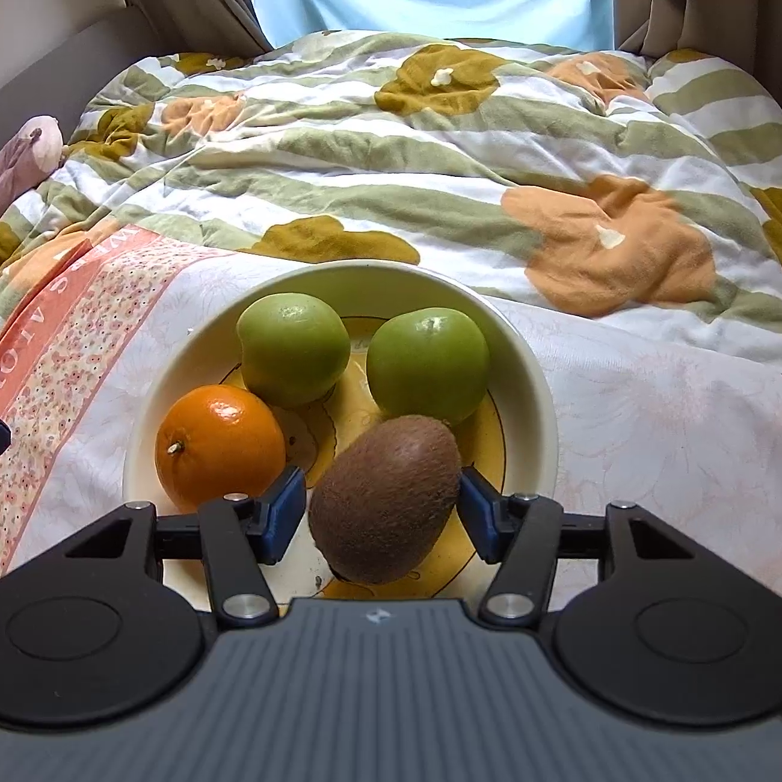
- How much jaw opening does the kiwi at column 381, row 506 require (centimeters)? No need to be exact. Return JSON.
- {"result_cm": 4}
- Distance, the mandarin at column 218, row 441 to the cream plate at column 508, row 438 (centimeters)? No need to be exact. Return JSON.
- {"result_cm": 12}
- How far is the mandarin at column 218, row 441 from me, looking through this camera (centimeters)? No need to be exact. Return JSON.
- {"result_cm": 17}
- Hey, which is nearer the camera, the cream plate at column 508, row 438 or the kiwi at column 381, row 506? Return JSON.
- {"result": "kiwi"}
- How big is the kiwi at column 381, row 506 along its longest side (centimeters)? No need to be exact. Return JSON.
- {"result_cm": 6}
